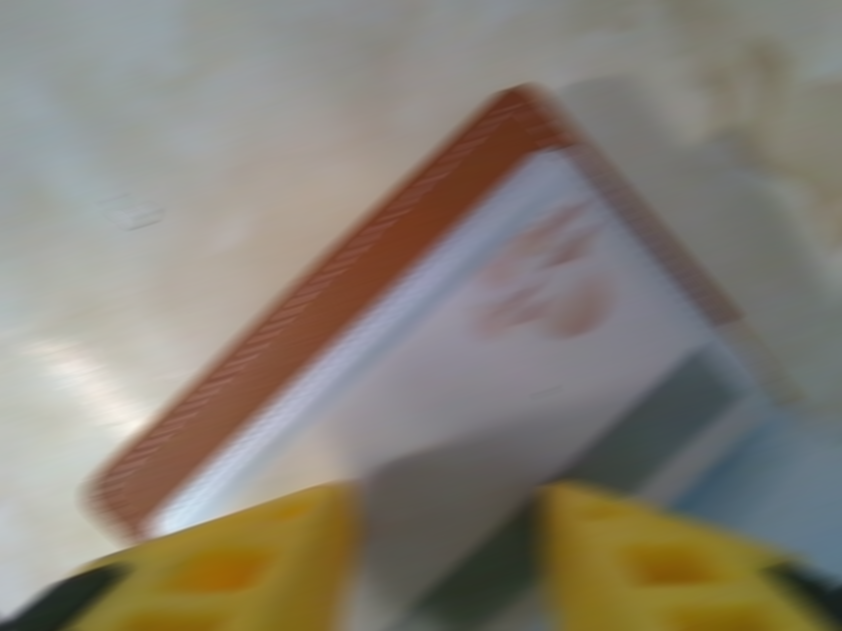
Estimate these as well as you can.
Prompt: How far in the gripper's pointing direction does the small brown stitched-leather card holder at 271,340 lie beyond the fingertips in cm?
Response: 1.4 cm

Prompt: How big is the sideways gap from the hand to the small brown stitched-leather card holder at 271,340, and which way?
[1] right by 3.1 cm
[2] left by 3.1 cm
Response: 2

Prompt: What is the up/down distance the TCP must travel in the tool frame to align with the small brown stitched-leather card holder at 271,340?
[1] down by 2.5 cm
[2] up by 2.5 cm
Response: 2

